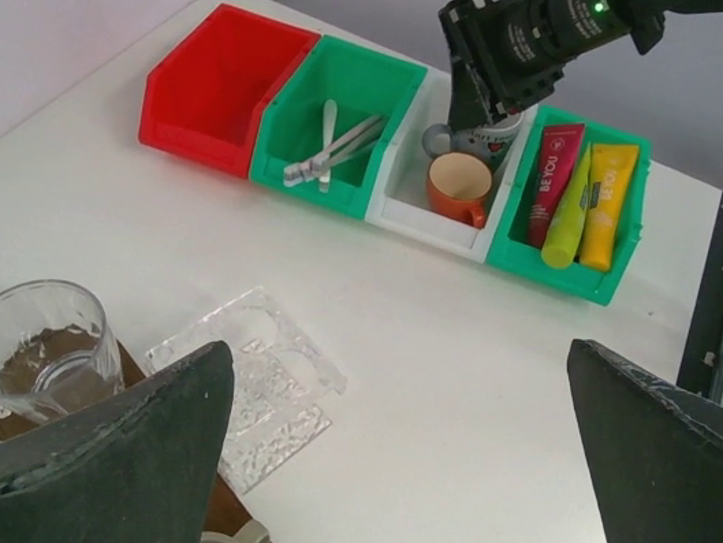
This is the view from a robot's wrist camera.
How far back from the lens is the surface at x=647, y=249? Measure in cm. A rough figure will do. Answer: Roughly 60 centimetres.
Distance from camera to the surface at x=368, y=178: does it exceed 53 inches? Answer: Nope.
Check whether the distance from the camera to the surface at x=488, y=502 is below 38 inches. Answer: Yep.
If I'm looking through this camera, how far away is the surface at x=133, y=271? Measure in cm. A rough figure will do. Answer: Roughly 55 centimetres.
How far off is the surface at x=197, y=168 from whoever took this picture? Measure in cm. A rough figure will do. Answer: Roughly 62 centimetres.
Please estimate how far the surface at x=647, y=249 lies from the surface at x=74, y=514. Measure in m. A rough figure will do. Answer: Roughly 0.62 metres.
